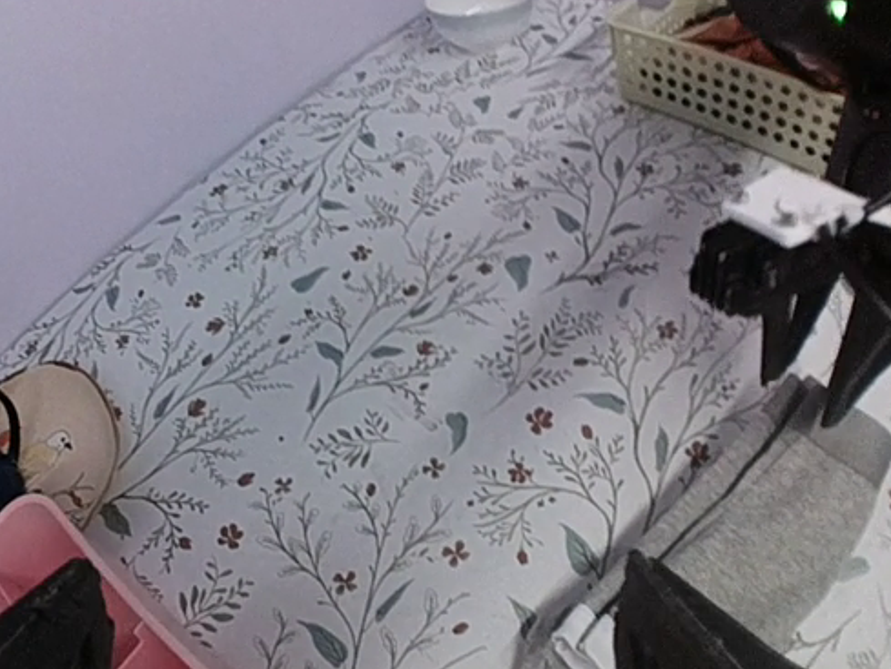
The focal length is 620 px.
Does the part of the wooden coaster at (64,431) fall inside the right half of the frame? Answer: No
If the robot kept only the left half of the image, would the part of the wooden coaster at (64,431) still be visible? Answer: Yes
